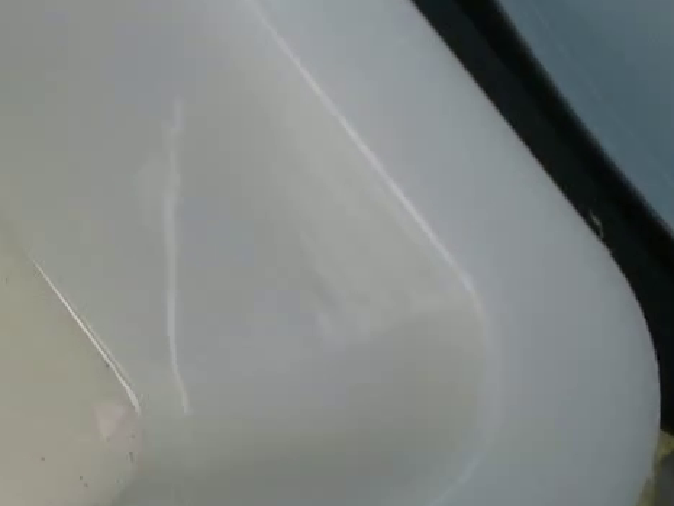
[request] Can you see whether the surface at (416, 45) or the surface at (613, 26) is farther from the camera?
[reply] surface at (613, 26)
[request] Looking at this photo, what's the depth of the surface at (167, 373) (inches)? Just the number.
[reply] 10.4
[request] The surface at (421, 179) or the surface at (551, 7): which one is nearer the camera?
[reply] surface at (421, 179)
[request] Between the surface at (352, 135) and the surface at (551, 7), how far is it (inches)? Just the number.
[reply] 7.3
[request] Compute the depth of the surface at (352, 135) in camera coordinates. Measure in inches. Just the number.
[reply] 6.3
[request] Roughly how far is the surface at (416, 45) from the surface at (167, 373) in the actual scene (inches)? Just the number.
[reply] 4.7
